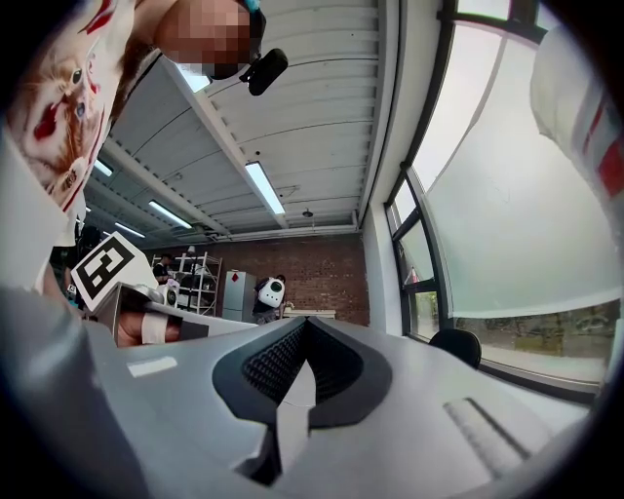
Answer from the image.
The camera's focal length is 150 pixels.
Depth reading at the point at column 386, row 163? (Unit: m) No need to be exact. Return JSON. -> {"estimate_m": 1.5}
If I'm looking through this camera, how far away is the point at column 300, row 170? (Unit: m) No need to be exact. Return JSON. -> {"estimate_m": 2.1}
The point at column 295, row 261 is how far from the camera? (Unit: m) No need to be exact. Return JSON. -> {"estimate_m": 3.4}
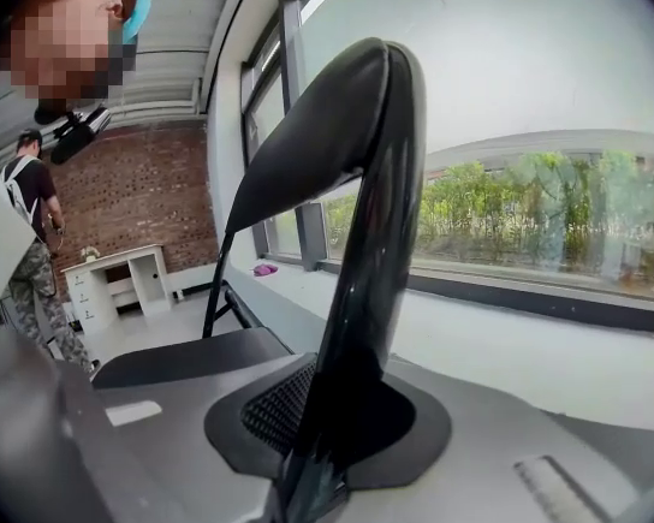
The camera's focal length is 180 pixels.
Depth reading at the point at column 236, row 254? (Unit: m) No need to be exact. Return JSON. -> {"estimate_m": 1.5}
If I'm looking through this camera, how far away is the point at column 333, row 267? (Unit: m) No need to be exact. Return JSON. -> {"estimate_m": 0.8}
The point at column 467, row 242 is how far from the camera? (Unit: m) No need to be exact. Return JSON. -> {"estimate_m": 0.4}
